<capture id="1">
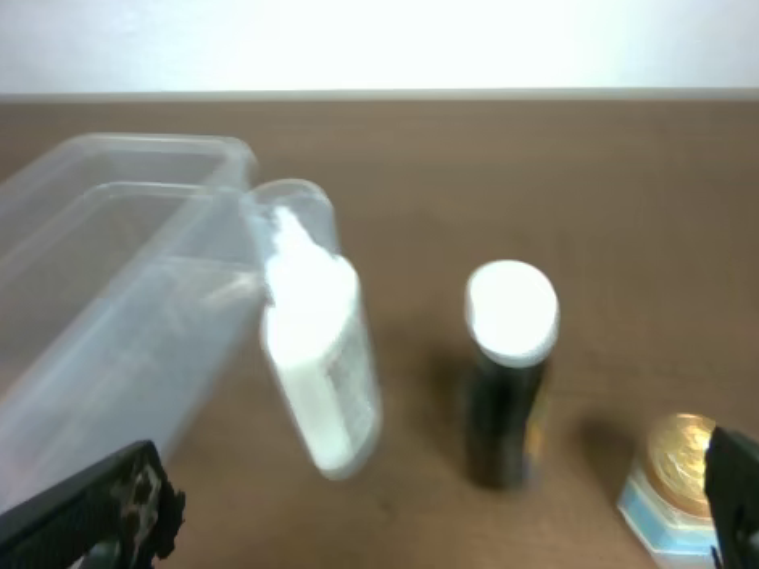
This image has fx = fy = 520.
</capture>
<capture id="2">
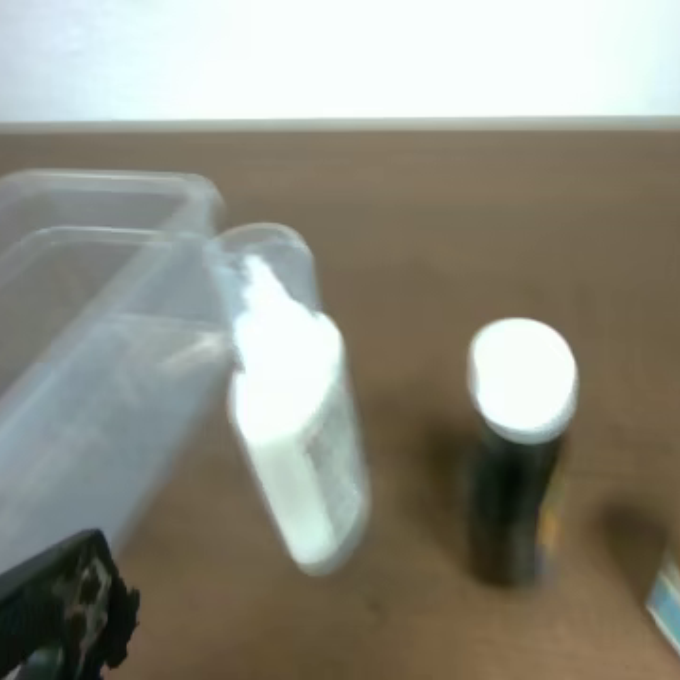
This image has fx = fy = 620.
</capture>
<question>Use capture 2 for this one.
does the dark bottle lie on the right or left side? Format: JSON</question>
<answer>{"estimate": "right"}</answer>
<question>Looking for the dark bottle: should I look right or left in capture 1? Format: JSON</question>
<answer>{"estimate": "right"}</answer>
